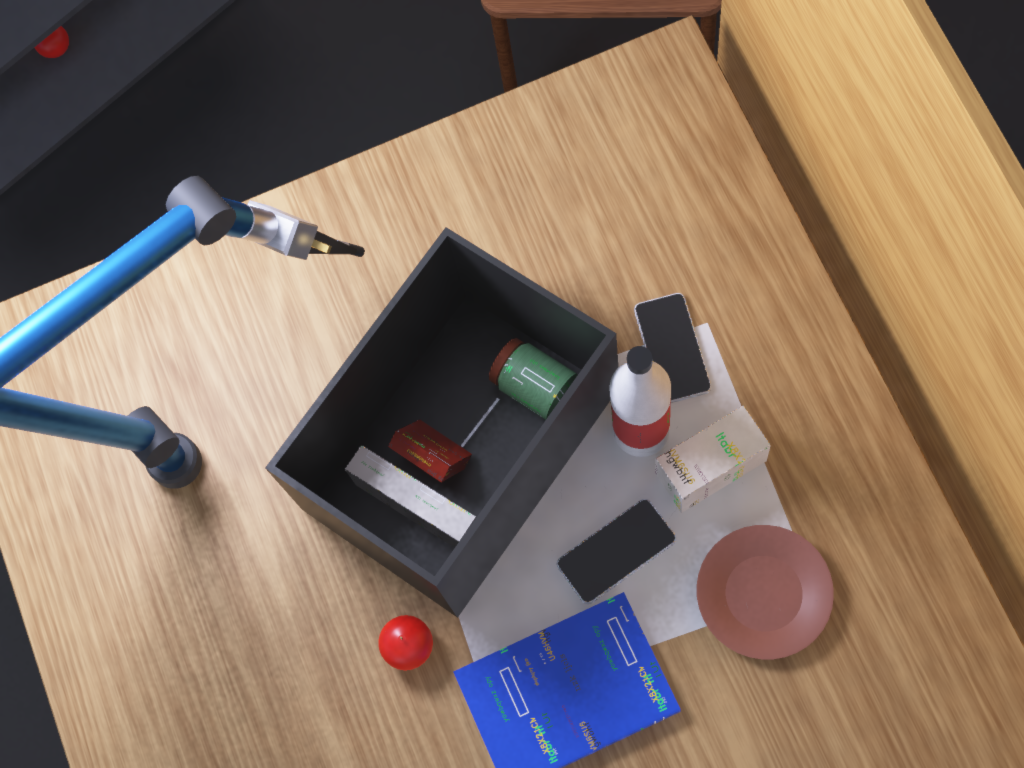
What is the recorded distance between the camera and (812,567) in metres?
2.093

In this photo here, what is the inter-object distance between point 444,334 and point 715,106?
511 millimetres

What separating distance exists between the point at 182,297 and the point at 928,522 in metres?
1.069

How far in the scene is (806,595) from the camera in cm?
209.0

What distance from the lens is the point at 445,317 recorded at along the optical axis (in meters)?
2.231

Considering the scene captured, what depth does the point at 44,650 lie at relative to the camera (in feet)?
7.081

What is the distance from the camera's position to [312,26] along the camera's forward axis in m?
3.442

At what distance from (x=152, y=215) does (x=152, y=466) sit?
4.434ft

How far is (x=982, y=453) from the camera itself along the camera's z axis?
2.073 metres

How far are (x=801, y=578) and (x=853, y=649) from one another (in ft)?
0.362

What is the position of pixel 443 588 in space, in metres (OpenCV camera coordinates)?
(-0.083, 0.246, 1.956)

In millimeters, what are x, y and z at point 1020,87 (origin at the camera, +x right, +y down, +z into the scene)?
(1023, -596, 3264)

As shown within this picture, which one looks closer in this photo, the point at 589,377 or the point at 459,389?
the point at 589,377

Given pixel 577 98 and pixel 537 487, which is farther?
pixel 577 98

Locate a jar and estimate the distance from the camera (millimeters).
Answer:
(531, 377), 2137 millimeters

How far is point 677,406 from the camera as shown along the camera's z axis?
218.8 centimetres

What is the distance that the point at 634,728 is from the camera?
2.042 meters

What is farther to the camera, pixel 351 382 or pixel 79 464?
pixel 79 464
